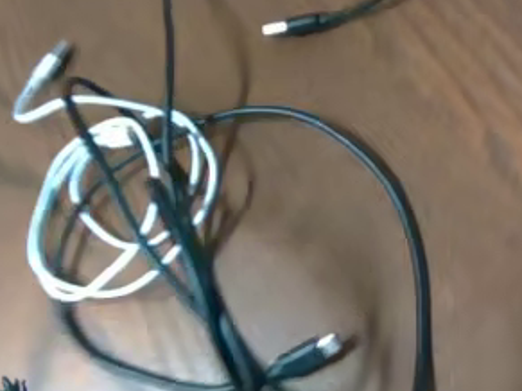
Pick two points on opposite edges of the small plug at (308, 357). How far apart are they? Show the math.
Physical span ≈ 3.4 cm
Opposite edges: (270, 376), (341, 341)
Apparent span = √((341 − 270)² + (376 − 341)²) = 79 px
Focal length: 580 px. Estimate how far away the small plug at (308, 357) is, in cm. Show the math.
Distance from the camera = focal length × physical span ÷ apparent span = 580 × 3.4 ÷ 79 = 25.0 cm
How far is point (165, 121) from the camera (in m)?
0.313
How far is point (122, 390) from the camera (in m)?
0.271
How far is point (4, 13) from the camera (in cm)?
39.9
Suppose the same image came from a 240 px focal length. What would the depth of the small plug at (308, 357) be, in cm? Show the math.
Distance from the camera = focal length × physical span ÷ apparent span = 240 × 3.4 ÷ 79 = 10.3 cm
